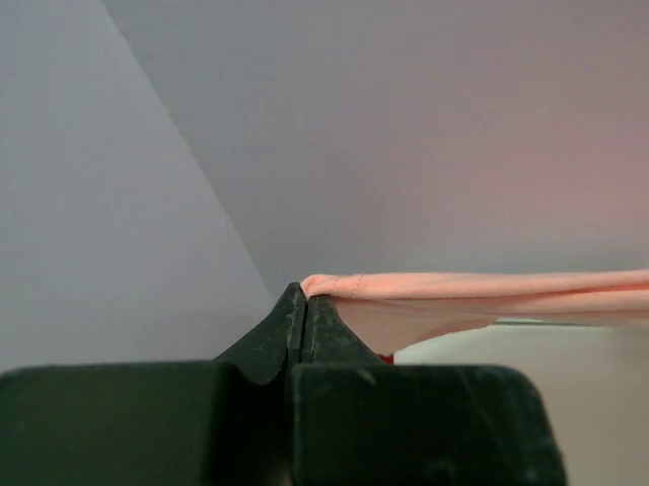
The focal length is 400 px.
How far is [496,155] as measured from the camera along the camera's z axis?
1.443 ft

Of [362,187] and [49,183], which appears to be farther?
[362,187]

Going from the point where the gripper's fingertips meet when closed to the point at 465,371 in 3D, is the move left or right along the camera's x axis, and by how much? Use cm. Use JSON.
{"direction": "right", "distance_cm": 1.8}

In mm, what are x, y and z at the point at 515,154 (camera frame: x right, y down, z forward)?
(208, -104, 435)

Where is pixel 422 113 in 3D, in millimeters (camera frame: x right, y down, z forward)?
(99, -141, 414)

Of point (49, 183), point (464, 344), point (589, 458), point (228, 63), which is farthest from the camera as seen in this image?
point (464, 344)

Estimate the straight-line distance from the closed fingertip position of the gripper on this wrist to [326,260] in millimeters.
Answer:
493

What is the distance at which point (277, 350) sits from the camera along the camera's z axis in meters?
0.086

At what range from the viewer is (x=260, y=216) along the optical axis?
1.901 ft

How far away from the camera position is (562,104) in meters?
0.384

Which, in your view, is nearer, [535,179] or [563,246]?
[535,179]

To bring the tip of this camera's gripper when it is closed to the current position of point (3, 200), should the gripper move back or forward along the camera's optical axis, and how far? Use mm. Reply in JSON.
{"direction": "forward", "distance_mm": 120}

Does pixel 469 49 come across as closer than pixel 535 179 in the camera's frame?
Yes

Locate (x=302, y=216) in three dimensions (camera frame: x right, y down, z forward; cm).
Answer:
(-3.5, -4.6, 56.6)

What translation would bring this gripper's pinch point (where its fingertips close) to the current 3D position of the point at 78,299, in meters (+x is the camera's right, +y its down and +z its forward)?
(-0.201, 0.026, 0.177)

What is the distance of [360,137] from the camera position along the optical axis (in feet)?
1.468

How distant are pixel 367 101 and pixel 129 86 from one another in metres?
0.240

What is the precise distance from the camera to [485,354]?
0.628 m

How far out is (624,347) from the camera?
59.3 cm

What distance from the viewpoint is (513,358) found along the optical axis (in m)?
0.614

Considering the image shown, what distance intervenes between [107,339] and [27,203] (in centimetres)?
13.7

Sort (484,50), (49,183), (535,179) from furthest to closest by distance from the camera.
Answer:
(535,179) → (484,50) → (49,183)

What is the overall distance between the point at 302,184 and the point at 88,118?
0.250 metres

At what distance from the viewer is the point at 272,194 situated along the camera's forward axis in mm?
541

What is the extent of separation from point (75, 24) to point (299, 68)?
19.5 cm

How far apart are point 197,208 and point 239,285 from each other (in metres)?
0.158

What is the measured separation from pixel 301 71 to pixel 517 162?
0.843ft
